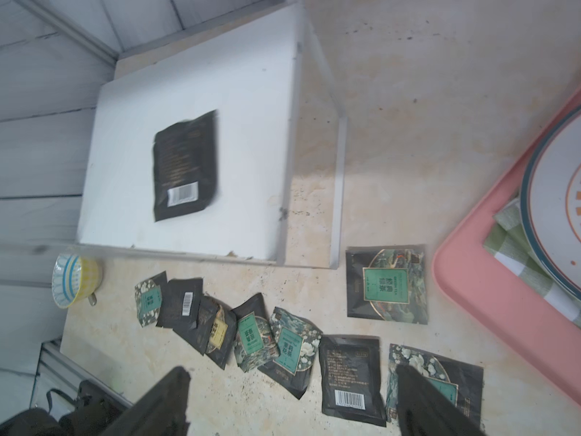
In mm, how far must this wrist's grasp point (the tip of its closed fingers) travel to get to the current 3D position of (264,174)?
131

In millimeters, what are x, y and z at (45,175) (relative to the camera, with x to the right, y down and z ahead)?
(-588, -95, 602)

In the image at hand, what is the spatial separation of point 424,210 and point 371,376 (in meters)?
0.189

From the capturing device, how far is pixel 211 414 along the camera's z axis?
37.0 cm

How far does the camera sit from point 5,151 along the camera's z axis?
55.3 centimetres

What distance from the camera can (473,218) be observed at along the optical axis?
25.6 centimetres

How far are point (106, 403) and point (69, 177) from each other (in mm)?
506

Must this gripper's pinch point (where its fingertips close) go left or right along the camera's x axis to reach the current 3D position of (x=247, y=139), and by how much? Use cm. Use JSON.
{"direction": "left", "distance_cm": 3.7}

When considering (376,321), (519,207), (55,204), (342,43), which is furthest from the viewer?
(55,204)

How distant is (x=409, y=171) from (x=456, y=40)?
15.5 cm

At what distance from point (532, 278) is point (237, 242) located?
272 mm

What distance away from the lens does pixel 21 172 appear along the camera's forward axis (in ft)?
1.871

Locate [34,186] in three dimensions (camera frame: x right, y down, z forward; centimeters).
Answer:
(-60.1, -6.9, 58.8)

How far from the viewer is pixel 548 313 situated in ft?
0.705

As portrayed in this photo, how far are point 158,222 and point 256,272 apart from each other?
0.172m

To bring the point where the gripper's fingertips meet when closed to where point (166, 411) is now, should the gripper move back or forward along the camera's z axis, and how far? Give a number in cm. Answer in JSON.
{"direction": "back", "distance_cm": 1.8}

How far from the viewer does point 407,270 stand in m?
0.278

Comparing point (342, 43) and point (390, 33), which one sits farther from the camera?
point (342, 43)

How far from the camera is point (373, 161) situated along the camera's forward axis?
318 mm

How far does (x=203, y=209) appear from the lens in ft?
0.701

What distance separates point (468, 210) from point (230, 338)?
35.4 centimetres

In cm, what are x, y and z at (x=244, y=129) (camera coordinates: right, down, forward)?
(-3.8, -6.7, 20.5)

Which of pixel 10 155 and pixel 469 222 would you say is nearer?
pixel 469 222

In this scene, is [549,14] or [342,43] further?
[342,43]

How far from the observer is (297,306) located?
333mm

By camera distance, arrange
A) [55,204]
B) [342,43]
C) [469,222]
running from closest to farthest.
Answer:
[469,222] → [342,43] → [55,204]

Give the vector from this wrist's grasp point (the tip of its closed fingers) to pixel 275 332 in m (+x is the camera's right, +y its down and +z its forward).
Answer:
(-0.023, 0.096, 0.245)
